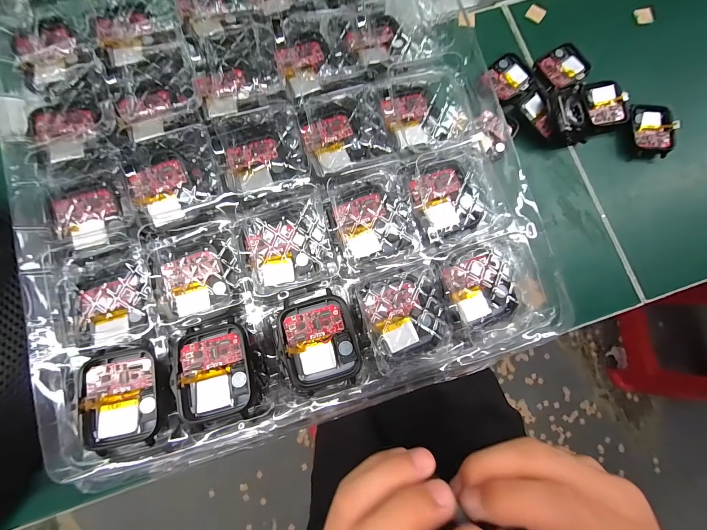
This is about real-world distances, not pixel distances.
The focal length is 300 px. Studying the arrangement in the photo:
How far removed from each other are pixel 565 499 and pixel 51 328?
0.828 feet

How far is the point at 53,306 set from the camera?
15.6 centimetres

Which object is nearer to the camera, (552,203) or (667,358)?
(552,203)

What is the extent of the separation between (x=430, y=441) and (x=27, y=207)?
38.0cm

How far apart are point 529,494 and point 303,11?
28.5cm

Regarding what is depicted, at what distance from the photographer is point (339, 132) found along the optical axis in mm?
185

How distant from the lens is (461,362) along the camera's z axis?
157 millimetres

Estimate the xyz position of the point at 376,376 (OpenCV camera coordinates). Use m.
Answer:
(0.012, 0.059, 0.159)

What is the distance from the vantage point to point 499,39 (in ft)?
0.902

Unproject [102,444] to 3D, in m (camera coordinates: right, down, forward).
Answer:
(-0.121, 0.087, 0.145)

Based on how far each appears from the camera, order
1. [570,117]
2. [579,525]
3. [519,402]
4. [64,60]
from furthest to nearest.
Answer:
[519,402]
[570,117]
[64,60]
[579,525]

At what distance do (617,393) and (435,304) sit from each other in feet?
3.962

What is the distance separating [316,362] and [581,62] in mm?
341

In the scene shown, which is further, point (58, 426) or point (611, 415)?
point (611, 415)

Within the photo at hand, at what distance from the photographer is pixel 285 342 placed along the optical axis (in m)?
0.154

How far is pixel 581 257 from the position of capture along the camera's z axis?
0.833ft

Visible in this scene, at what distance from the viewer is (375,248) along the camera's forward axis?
0.568 ft

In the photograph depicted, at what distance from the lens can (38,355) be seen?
14.6 cm

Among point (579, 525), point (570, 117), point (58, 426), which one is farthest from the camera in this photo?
point (570, 117)

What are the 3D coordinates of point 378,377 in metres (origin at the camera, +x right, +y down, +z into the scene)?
(0.013, 0.059, 0.159)

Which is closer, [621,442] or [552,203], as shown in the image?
[552,203]

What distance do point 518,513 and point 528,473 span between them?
0.76 inches

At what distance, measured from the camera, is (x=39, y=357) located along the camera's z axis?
146 millimetres
